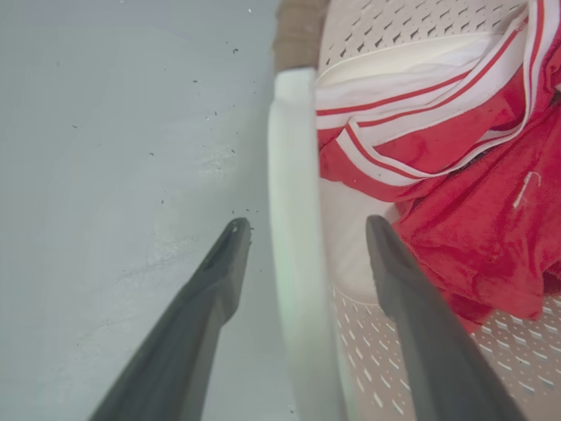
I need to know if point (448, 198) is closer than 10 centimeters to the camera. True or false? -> false
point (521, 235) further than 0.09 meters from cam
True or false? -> true
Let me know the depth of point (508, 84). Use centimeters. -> 19.8 centimeters
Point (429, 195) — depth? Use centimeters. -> 22.3 centimeters
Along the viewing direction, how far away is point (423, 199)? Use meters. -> 0.227 meters
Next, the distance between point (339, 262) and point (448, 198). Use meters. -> 0.095 meters
